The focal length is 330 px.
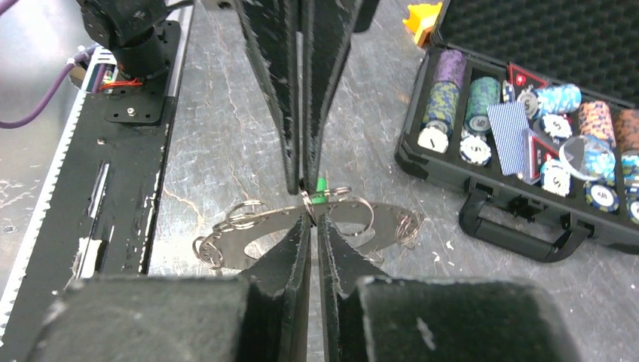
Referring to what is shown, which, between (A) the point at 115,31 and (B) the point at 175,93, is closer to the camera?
(A) the point at 115,31

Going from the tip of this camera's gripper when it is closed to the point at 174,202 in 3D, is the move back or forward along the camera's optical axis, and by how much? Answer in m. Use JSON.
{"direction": "forward", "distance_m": 0.239}

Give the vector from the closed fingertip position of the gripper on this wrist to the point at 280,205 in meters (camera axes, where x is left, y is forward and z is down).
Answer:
(0.044, 0.249, 0.012)

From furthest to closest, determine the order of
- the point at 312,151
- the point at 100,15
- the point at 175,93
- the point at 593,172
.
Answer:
the point at 175,93 > the point at 593,172 > the point at 100,15 > the point at 312,151

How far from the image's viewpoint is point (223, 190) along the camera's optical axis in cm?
40.1

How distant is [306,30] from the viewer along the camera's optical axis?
0.103 meters

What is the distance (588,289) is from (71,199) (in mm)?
621

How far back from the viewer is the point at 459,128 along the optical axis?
411 mm

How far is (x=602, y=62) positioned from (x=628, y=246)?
0.270m

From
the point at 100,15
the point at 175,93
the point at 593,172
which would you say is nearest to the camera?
the point at 100,15

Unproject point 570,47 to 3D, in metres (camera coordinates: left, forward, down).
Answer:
(-0.374, 0.477, -0.198)

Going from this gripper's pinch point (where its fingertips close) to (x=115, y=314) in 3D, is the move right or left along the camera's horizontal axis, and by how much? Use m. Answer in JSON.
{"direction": "left", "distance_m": 0.018}

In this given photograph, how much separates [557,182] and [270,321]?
455 mm

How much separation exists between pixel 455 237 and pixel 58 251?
45.4cm

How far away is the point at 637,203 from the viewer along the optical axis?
0.386 metres

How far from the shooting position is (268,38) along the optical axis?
0.340ft

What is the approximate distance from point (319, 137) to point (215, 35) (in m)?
0.479

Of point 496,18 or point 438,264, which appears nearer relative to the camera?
point 438,264

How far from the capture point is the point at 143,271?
0.350 meters

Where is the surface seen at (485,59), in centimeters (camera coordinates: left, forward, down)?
(-24.9, 47.9, -18.1)

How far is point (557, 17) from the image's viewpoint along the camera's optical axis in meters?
0.474

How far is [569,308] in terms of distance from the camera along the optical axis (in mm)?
378

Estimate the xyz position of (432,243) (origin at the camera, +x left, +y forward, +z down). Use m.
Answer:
(-0.140, 0.397, 0.076)

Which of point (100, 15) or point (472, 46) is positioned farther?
point (472, 46)

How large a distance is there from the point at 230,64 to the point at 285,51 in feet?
1.409

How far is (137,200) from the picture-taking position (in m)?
0.383

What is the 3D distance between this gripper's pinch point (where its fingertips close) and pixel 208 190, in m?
0.283
